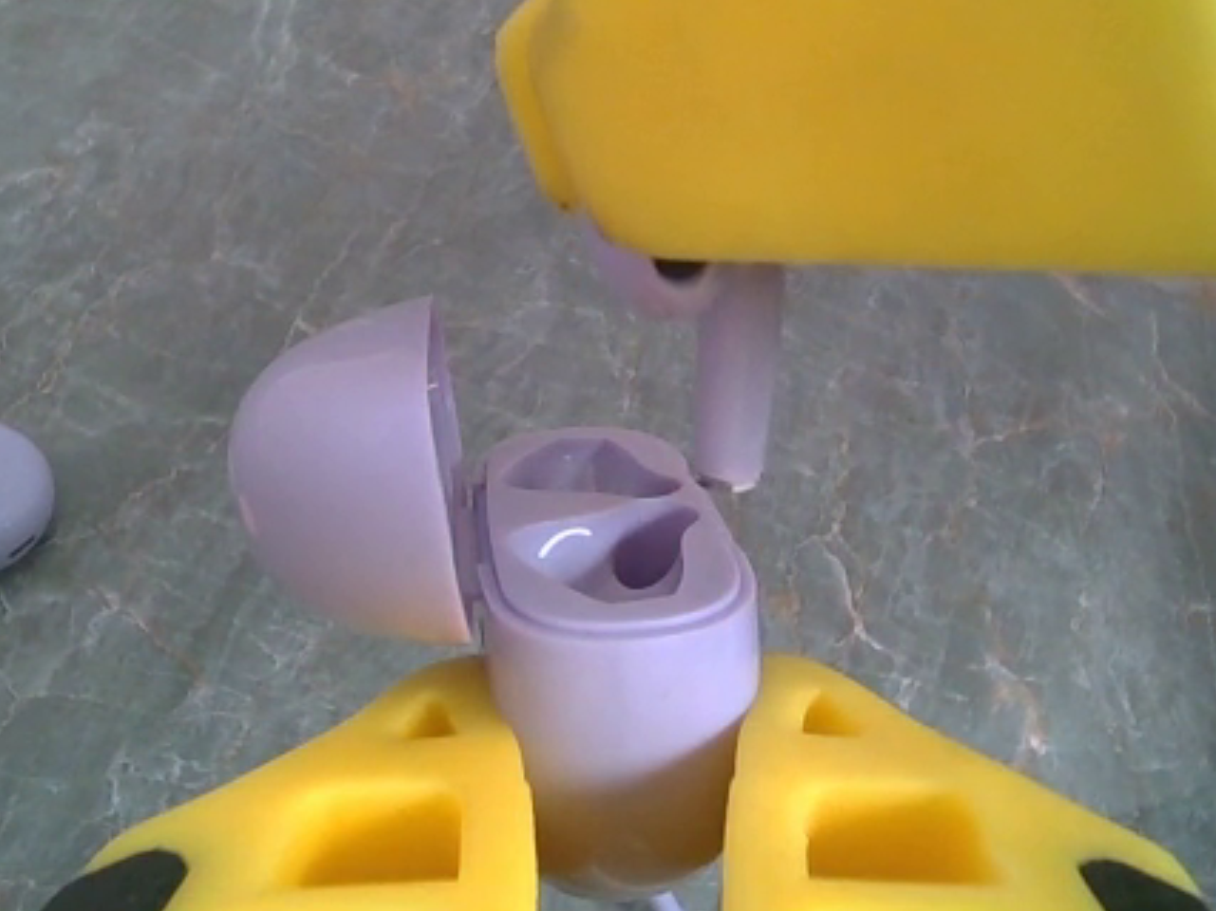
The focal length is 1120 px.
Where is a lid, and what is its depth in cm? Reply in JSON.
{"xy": [346, 445], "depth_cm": 7.6}
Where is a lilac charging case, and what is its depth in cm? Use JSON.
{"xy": [579, 550], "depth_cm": 8.5}
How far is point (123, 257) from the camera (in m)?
0.398
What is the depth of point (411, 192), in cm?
47.3
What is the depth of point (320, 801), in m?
0.068
